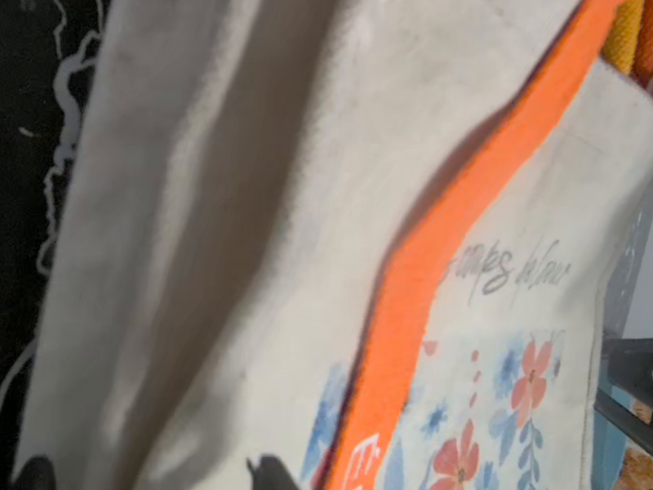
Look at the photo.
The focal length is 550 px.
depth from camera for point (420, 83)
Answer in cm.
I'd estimate 11.5 cm.
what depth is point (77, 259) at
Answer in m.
Around 0.098 m.
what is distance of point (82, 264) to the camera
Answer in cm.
Depth: 9.9 cm.
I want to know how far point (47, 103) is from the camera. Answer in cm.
About 8.6 cm from the camera.
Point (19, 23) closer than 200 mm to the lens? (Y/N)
Y.
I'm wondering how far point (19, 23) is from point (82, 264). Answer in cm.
It comes to 4.4 cm.
